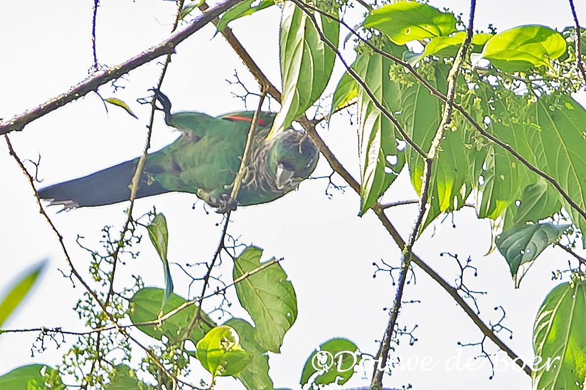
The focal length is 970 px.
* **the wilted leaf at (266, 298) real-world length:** 0.09 m
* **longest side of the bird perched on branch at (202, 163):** 0.25 m
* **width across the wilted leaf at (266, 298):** 0.04 m
